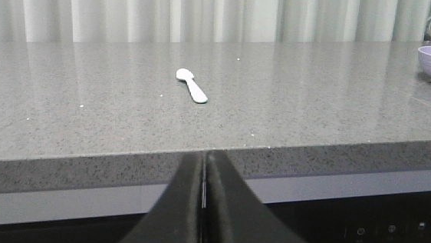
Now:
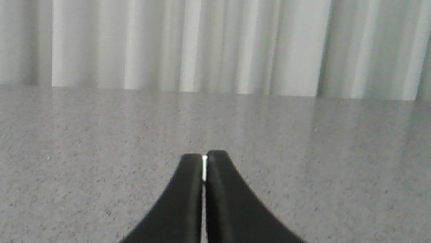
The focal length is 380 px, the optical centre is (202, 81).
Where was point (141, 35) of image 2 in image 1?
[138, 0]
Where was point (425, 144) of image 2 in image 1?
[343, 62]
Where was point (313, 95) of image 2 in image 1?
[274, 41]
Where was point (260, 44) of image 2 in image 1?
[230, 3]
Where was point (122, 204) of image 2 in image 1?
[131, 91]
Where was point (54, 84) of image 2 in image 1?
[74, 41]
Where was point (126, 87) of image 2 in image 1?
[128, 40]
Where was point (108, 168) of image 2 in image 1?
[121, 78]
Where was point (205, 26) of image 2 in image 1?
out of view
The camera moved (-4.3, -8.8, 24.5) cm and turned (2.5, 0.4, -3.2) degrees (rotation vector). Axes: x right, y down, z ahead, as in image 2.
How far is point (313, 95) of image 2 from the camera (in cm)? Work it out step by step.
In image 1: (274, 41)
Lens distortion: small
With the camera's turn undone = (274, 41) rotated by (-2.5, -0.4, 3.2) degrees = (273, 62)
Disparity in x = 273 - 313 = -40 px
Pixels from centre = 273 - 202 = 71 px
Depth = (focal length * move right - pixels from centre * move ahead) / disparity = (380 * (-4.3) - 71 * 24.5) / (-40) = (-1634 - 1739.5) / (-40) = -3373.5 / (-40) = 84.3 cm
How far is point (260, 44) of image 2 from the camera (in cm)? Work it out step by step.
In image 1: (230, 3)
Lens distortion: small
With the camera's turn undone = (230, 3) rotated by (-2.5, -0.4, 3.2) degrees = (231, 22)
Disparity in x = 231 - 260 = -29 px
Pixels from centre = 231 - 202 = 29 px
Depth = (focal length * move right - pixels from centre * move ahead) / disparity = (380 * (-4.3) - 29 * 24.5) / (-29) = (-1634 - 710.5) / (-29) = -2344.5 / (-29) = 80.8 cm
